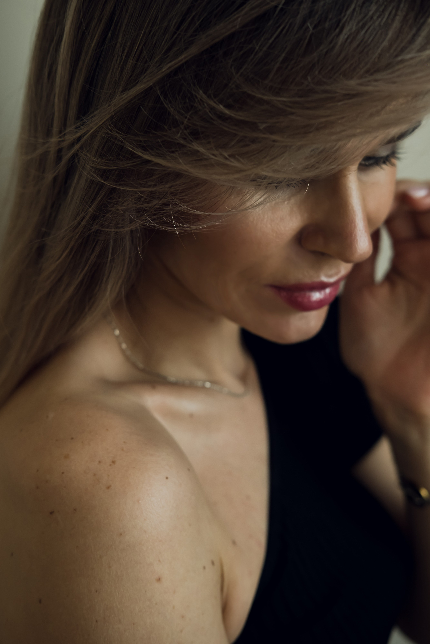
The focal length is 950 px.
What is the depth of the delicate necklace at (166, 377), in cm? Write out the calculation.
Endpoints: (109, 323), (246, 394)
True span ≈ 10.7 cm
Span in pixels = √((246 − 109)² + (394 − 323)²) = 154 px
Depth = focal length × true span / span in pixels = 950 × 10.7 / 154 = 66.0 cm
